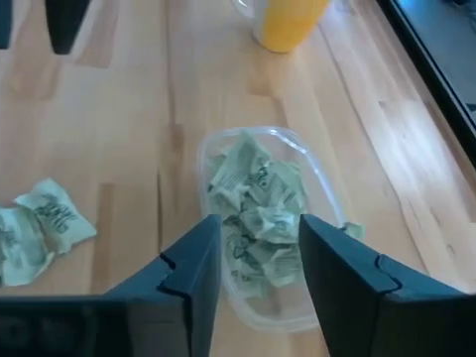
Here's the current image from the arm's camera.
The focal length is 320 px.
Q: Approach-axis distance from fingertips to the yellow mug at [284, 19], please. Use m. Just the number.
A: 0.287
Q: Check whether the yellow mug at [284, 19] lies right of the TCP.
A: Yes
